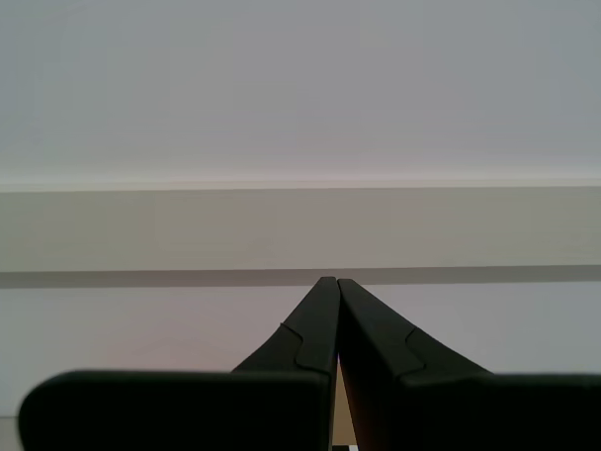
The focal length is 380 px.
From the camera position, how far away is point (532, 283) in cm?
45.1

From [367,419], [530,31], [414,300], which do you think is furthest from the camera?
[414,300]

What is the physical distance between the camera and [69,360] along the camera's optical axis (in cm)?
52.4

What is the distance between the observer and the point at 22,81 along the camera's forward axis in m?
0.380

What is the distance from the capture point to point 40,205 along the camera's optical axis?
1.420 feet

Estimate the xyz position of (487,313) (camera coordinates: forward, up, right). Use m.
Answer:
(0.470, -0.108, 0.232)

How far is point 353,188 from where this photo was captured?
395mm

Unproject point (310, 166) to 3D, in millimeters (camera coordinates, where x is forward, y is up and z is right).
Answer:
(405, 62, 11)

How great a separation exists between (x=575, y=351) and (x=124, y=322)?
606 millimetres

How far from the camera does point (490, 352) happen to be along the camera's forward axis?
0.495 meters

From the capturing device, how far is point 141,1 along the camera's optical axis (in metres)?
0.356

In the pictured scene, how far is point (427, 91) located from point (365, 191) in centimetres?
11.7

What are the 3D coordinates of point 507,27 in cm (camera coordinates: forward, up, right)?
(36.0, 18.9, 19.8)

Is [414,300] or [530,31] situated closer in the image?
[530,31]

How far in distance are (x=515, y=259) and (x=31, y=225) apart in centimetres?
55.8

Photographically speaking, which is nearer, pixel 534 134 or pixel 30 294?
pixel 534 134

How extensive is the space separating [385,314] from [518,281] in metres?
0.444

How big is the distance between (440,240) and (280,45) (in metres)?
0.262

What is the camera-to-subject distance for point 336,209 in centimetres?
40.3

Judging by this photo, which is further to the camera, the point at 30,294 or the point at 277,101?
the point at 30,294

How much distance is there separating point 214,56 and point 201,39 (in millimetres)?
20

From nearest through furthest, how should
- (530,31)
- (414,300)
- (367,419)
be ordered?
(367,419), (530,31), (414,300)

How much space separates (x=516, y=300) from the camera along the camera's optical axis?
18.05 inches
